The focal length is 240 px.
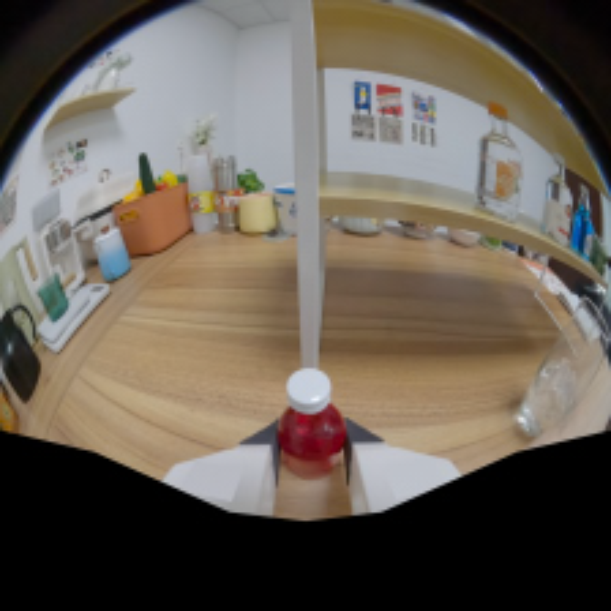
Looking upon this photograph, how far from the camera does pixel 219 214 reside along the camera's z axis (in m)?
0.535

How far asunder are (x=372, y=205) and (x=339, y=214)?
18 mm

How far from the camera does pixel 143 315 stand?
0.296 meters

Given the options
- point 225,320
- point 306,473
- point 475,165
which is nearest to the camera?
point 306,473

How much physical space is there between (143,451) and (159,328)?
0.568 ft

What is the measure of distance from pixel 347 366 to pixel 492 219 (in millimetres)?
180

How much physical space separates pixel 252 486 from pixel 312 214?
125 millimetres

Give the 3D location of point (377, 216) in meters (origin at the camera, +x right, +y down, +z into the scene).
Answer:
(0.038, -0.048, 0.116)

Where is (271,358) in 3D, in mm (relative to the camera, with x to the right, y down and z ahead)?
(-35, 52, 235)

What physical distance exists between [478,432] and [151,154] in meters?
1.304

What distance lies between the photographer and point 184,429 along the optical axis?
6.47 inches

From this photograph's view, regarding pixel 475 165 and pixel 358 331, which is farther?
pixel 475 165

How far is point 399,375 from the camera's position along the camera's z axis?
0.212 m

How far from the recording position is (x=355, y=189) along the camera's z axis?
136mm

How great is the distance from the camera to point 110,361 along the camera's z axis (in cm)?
21.9

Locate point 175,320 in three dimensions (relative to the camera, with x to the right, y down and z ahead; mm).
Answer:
(-174, 18, 286)

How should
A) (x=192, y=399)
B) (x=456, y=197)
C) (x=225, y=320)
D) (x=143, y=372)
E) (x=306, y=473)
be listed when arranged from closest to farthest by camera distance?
1. (x=306, y=473)
2. (x=456, y=197)
3. (x=192, y=399)
4. (x=143, y=372)
5. (x=225, y=320)

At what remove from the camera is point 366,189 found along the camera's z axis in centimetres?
13.8

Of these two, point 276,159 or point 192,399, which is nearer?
point 192,399

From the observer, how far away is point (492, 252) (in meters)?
0.496

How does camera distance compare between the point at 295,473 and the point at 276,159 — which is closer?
the point at 295,473

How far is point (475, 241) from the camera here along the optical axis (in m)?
0.492

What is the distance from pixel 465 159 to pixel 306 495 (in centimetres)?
229.1
